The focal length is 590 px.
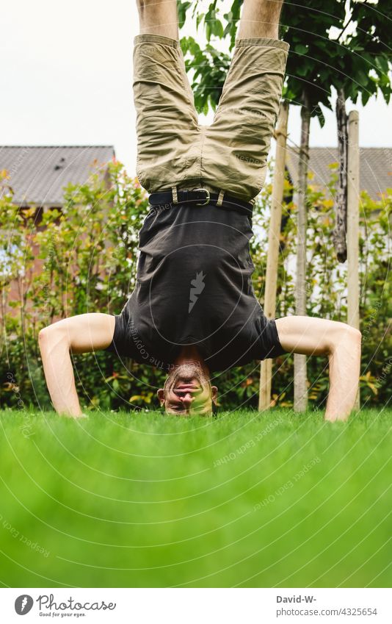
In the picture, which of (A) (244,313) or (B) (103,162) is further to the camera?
(B) (103,162)

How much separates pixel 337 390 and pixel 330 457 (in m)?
1.42

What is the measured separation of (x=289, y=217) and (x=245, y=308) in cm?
294

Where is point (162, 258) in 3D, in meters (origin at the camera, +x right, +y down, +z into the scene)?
(-0.20, -0.33, 3.58)

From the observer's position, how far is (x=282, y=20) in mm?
4258

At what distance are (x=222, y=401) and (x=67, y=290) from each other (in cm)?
198

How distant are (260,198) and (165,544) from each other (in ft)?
17.7

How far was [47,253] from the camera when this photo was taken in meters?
6.11

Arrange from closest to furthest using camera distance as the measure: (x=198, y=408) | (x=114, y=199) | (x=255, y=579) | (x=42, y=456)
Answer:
(x=255, y=579) < (x=42, y=456) < (x=198, y=408) < (x=114, y=199)

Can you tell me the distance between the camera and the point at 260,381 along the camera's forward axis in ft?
16.2

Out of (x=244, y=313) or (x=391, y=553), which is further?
(x=244, y=313)

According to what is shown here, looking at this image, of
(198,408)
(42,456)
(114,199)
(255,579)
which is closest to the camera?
(255,579)

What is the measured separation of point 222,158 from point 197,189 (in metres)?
0.26

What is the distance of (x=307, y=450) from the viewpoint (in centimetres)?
204

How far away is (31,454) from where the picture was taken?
1.91m

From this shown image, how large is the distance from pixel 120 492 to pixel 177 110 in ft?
9.63

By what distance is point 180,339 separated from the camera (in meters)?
3.48

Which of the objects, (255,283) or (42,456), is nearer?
(42,456)

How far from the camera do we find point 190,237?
3.53 meters

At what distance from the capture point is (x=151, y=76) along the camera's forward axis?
388 centimetres

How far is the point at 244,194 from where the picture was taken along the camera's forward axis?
3.76 meters

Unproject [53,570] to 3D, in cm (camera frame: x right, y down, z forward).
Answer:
(-34, 61, 140)

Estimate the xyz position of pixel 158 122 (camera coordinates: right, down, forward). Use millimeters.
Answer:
(-244, -1246, 3887)
